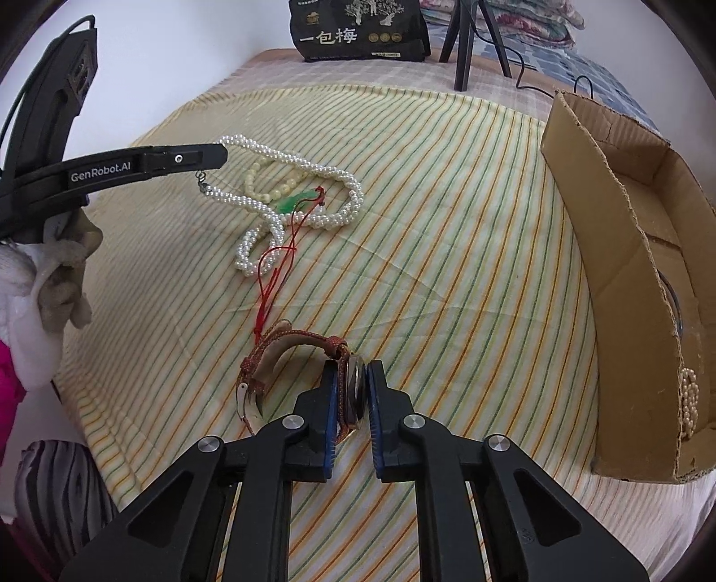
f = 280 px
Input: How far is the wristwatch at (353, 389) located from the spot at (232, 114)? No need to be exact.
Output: As the crow flies, the wristwatch at (353, 389) to the spot at (232, 114) is 37 cm.
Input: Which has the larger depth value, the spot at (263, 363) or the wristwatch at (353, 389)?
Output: Between the spot at (263, 363) and the wristwatch at (353, 389), the more distant from the lens is the spot at (263, 363).
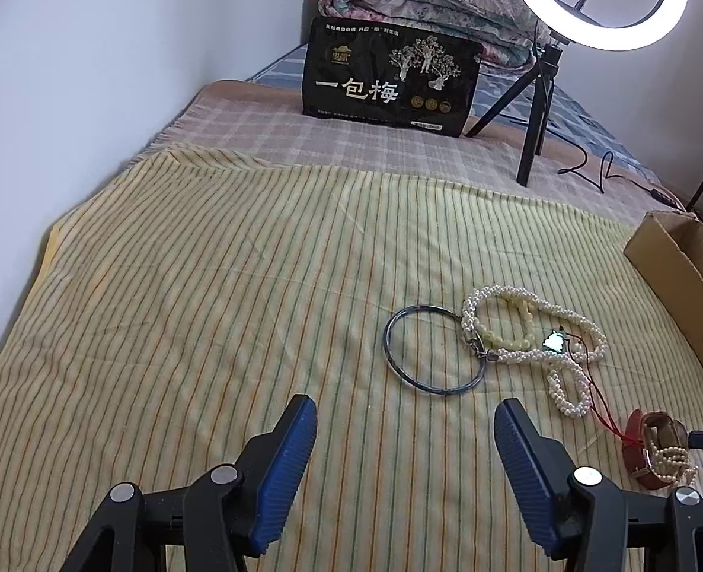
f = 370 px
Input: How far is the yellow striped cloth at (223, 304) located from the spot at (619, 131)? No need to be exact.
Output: As the crow flies, the yellow striped cloth at (223, 304) to the spot at (619, 131) is 206 cm.
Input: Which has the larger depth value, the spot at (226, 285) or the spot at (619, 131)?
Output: Between the spot at (226, 285) and the spot at (619, 131), the more distant from the lens is the spot at (619, 131).
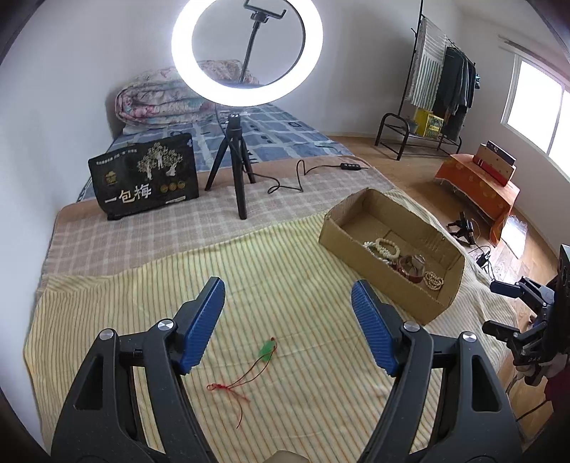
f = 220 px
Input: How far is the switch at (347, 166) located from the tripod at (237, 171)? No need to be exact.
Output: As the crow flies, the switch at (347, 166) to the tripod at (237, 171) is 38 cm.
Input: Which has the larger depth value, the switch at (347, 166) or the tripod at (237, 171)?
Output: Between the switch at (347, 166) and the tripod at (237, 171), the more distant from the lens is the switch.
